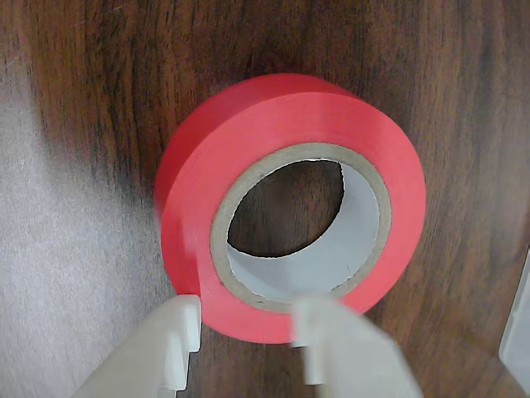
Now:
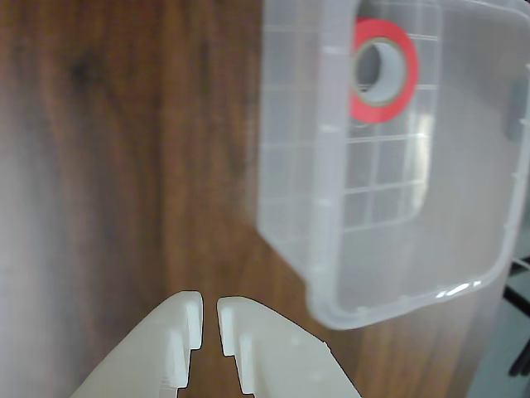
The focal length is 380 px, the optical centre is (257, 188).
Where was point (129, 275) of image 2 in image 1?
out of view
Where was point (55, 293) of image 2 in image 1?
out of view
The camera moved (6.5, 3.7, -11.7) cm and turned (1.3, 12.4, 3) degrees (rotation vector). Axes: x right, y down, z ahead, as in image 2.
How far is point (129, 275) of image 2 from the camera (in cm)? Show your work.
Match in image 1: out of view, so can't triangulate
Depth: about 23.7 cm
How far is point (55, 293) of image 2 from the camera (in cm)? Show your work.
Match in image 1: out of view, so can't triangulate
Depth: about 21.9 cm
